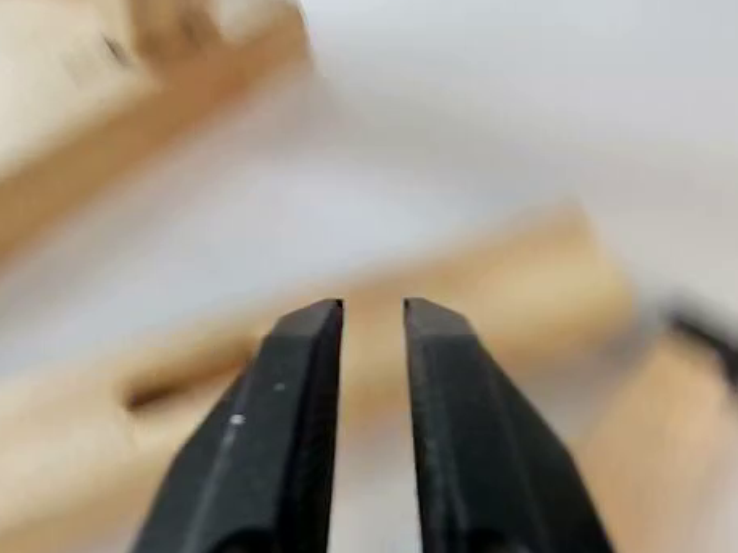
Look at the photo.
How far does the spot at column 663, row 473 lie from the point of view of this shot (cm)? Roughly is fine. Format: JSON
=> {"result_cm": 10}
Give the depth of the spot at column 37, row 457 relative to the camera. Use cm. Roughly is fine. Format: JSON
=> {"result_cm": 10}
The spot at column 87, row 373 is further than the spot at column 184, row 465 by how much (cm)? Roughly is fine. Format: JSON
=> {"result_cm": 5}
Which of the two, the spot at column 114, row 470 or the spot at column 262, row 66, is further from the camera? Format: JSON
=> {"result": "spot at column 262, row 66"}
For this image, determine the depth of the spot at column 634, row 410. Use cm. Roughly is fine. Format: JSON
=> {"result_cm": 11}
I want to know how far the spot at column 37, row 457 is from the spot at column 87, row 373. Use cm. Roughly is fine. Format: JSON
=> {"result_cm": 2}
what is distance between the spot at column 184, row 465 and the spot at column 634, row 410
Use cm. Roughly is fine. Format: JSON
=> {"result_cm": 10}
